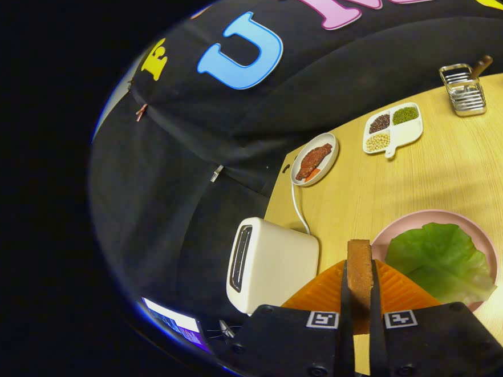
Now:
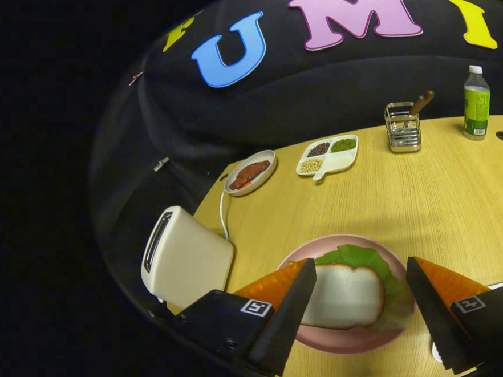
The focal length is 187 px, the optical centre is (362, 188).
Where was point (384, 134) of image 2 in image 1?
[443, 97]
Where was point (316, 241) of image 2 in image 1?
[406, 222]
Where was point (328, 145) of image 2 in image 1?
[387, 117]
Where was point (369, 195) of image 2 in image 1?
[448, 166]
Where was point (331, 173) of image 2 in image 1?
[401, 147]
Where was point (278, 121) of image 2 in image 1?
[326, 103]
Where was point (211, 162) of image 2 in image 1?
[268, 156]
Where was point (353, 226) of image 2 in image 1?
[439, 201]
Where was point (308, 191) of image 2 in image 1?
[382, 169]
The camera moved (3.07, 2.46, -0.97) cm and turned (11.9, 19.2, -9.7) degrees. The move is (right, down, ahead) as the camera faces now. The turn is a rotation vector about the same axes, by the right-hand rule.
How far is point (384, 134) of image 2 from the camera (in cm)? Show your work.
Match in image 1: (443, 97)
Lens distortion: too large to triangulate
Depth by eye ≈ 50.5 cm
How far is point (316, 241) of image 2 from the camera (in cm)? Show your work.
Match in image 1: (406, 222)
Lens distortion: too large to triangulate
Depth by eye ≈ 26.5 cm
